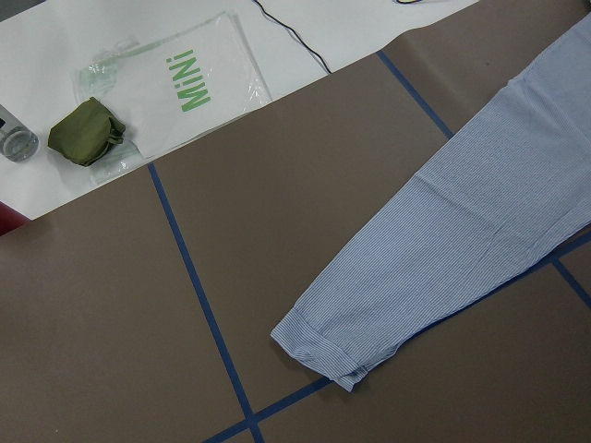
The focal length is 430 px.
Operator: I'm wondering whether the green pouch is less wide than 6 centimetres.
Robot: No
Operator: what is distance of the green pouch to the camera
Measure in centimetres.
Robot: Roughly 77.7 centimetres
